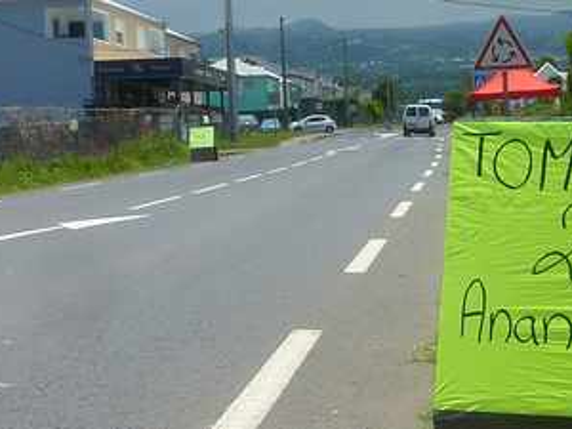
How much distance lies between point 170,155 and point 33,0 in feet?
89.7

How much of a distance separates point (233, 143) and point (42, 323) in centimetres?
4594

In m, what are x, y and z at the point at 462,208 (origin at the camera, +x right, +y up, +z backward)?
(0.55, 0.02, -4.30)

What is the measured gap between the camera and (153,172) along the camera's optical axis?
32.1 meters

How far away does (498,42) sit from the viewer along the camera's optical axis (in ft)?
52.4

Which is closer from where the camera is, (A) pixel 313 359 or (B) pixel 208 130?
(A) pixel 313 359

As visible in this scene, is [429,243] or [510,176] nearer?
[510,176]

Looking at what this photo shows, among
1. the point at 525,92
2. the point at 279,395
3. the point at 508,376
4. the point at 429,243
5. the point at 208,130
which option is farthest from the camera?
the point at 208,130

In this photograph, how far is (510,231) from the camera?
4.21 m

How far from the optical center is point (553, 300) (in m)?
4.13

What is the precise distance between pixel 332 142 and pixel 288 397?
5065 cm

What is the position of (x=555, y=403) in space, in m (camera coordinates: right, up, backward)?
(0.81, -0.57, -4.06)

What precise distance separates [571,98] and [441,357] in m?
37.2

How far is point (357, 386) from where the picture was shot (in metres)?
5.89

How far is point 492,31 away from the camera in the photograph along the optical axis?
53.0ft

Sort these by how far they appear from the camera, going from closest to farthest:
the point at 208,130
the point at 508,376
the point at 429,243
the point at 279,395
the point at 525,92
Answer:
the point at 508,376 < the point at 279,395 < the point at 429,243 < the point at 525,92 < the point at 208,130

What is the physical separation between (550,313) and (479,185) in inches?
18.4

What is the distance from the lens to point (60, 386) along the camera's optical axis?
6039 mm

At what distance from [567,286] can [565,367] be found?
24 centimetres

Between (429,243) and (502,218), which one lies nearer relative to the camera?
(502,218)

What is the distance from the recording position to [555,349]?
13.5ft

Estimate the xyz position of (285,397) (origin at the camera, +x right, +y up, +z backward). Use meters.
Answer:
(0.00, -0.75, -5.68)

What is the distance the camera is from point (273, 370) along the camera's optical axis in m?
6.25
